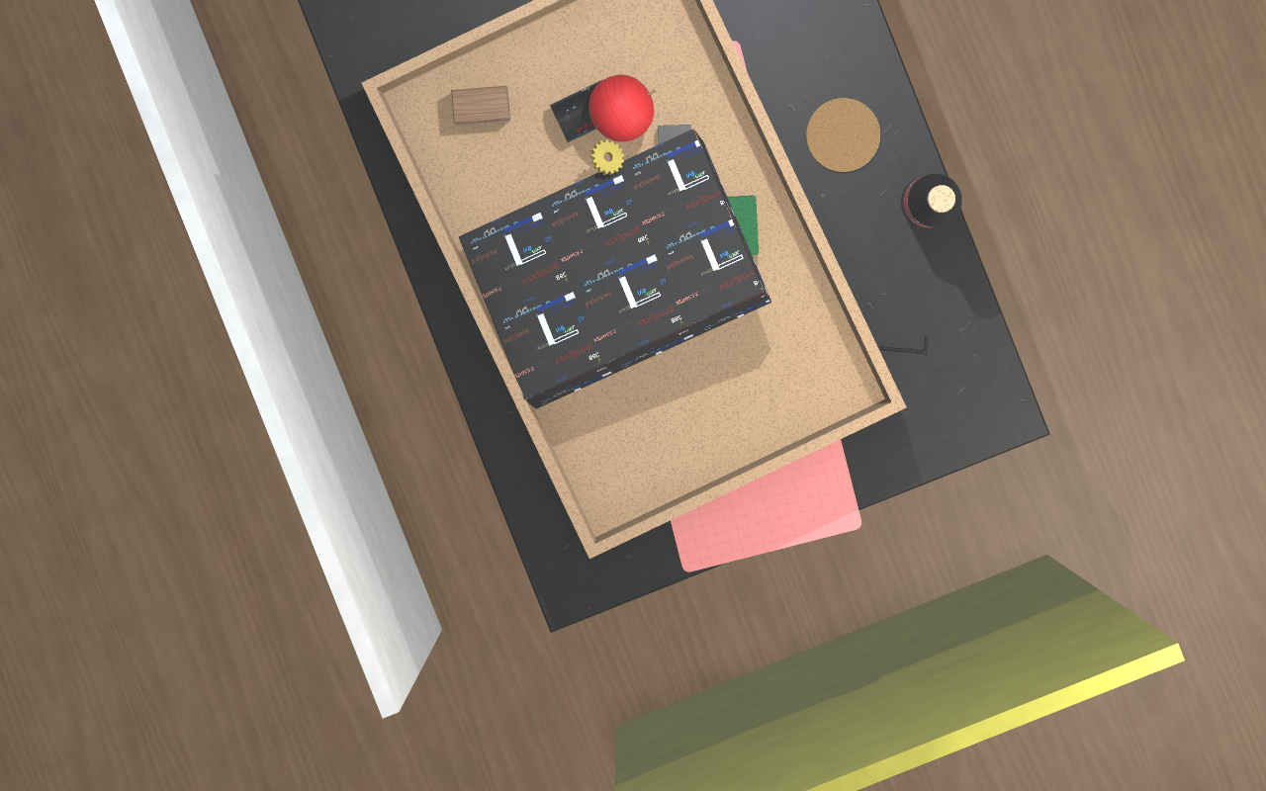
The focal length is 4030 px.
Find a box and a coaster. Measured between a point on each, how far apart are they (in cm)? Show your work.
Box: at (614, 269), depth: about 459.0 cm
Coaster: at (843, 134), depth: about 469.2 cm
Offset across the image: about 31.0 cm
Depth offset = 469.2 - 459.0 = 10.2 cm
Distance = sqrt(offset across the image^2 + depth offset^2) = sqrt(31.0^2 + 10.2^2) = 32.6 cm
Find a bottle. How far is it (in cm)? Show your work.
Pixel: (931, 201)
Edge pixels: (923, 176), (939, 226)
Apparent size = sqrt((939 - 923)^2 + (226 - 176)^2) = 52 px
Physical size: about 5.9 cm
Depth = focal length * physical size / apparent size = 4030 * 5.9 / 52 = 457.2 cm
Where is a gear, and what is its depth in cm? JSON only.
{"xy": [600, 159], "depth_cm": 459.6}
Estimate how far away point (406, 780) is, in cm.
564.6
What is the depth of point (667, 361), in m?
4.70
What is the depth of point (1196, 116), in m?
5.62
